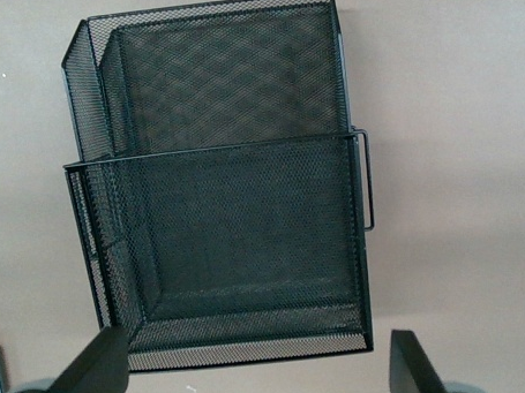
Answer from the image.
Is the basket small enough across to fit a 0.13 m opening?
nope
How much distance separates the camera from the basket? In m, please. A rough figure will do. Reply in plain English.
Along the camera's viewing axis, the basket is 0.52 m out.
